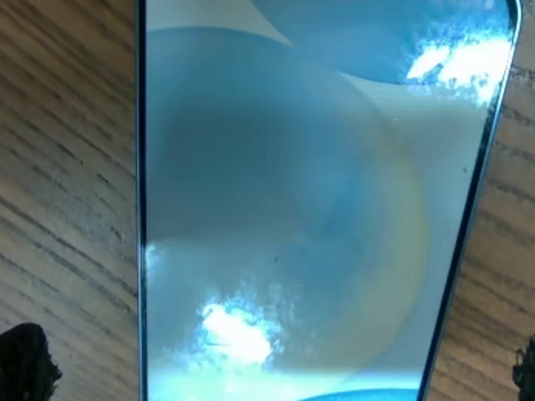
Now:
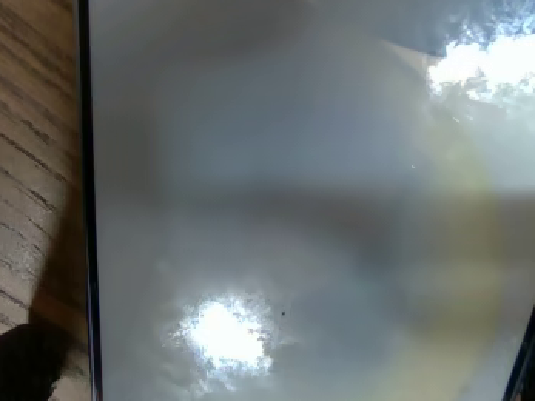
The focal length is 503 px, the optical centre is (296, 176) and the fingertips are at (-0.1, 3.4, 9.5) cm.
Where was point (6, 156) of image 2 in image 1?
[82, 150]
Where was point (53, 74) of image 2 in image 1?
[116, 93]
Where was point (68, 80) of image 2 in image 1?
[127, 98]
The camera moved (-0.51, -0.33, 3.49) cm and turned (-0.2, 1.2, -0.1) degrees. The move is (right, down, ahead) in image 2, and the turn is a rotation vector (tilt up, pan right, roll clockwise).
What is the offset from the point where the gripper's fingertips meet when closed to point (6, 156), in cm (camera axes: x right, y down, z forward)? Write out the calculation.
In image 1: (82, 150)
Lens distortion: small
Without the rotation = (82, 150) rotated by (0.2, -1.2, 0.1) degrees = (69, 148)
Disparity in x = 69 − 6 = 63 px
Pixels from centre = 69 − 296 = -227 px
Depth = (focal length × move right − pixels from centre × move ahead) / disparity = (503 × (-0.51) − (-227) × 3.49) / 63 = (-256.53 − (-792.23)) / 63 = 535.7 / 63 = 8.5 cm
Right of the camera = (x − centre x) × depth / focal length = (6 − 296) × 8.5 / 503 = -4.9 cm
Down from the camera = (y − centre y) × depth / focal length = (156 − 176) × 8.5 / 503 = -0.3 cm
Offset = (right, down, depth) − fingertips = (-4.9, -0.3, 8.5) − (-0.1, 3.4, 9.5) = (-4.8, -3.7, -1.0) cm
Would the fingertips close on that exact spot? no
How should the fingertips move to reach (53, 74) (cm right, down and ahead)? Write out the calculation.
In image 1: (116, 93)
Lens distortion: small
Without the rotation = (116, 93) rotated by (0.2, -1.2, 0.1) degrees = (104, 90)
Disparity in x = 104 − 53 = 51 px
Pixels from centre = 104 − 296 = -192 px
Depth = (focal length × move right − pixels from centre × move ahead) / disparity = (503 × (-0.51) − (-192) × 3.49) / 51 = (-256.53 − (-670.08)) / 51 = 413.55 / 51 = 8.1 cm
Right of the camera = (x − centre x) × depth / focal length = (53 − 296) × 8.1 / 503 = -3.9 cm
Down from the camera = (y − centre y) × depth / focal length = (74 − 176) × 8.1 / 503 = -1.6 cm
Offset = (right, down, depth) − fingertips = (-3.9, -1.6, 8.1) − (-0.1, 3.4, 9.5) = (-3.8, -5.0, -1.4) cm
Would the fingertips close on that exact spot? no
